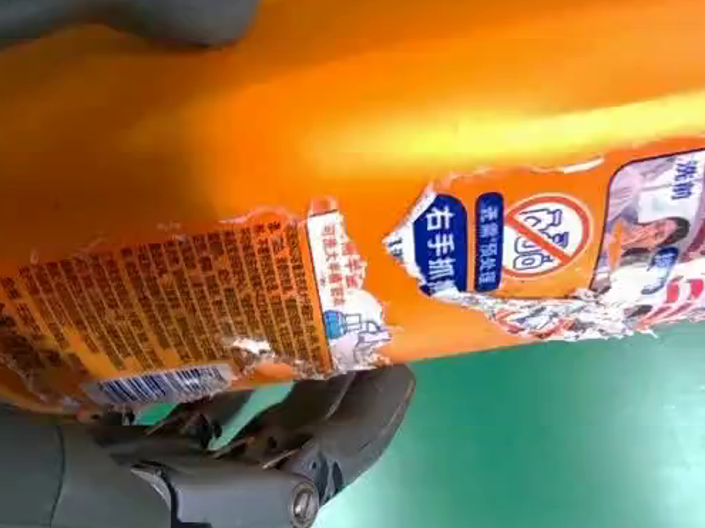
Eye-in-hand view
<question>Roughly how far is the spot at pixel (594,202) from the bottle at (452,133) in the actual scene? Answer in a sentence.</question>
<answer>My estimate is 2.8 centimetres.</answer>
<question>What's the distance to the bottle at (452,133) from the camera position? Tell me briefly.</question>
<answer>10.8 centimetres from the camera.</answer>
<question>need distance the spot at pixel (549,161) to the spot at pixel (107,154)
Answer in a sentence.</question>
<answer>The distance is about 7.6 centimetres.</answer>
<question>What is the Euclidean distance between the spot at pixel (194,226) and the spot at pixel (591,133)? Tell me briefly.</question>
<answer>Just about 6.9 centimetres.</answer>
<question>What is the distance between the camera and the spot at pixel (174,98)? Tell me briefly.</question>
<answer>Roughly 10.5 centimetres from the viewpoint.</answer>
